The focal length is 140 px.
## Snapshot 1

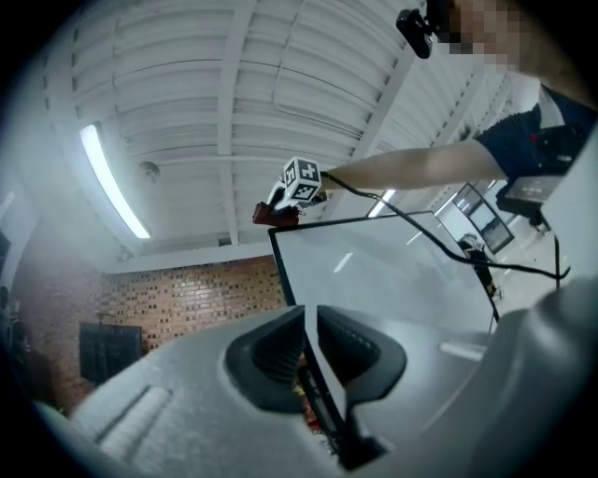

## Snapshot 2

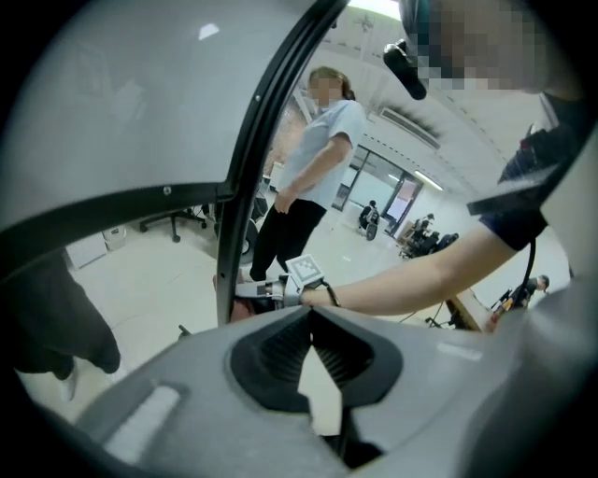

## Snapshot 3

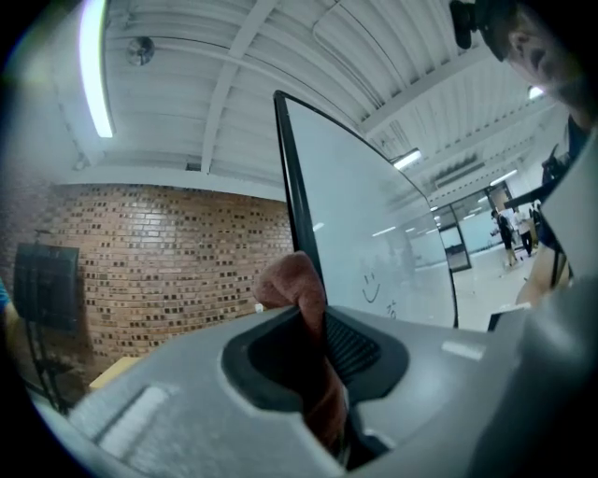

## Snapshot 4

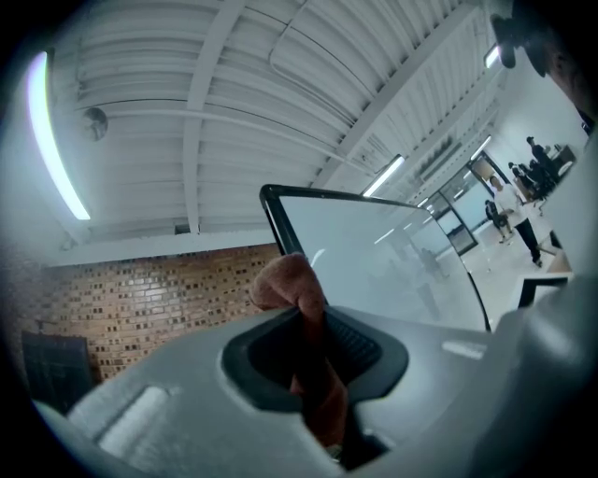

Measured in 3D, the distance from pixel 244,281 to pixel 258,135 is 137.6 cm.
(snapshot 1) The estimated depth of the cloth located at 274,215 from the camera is 43.4 cm.
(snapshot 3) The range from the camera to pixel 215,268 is 121.0 cm.
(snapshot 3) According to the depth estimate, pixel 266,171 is 186.3 cm from the camera.
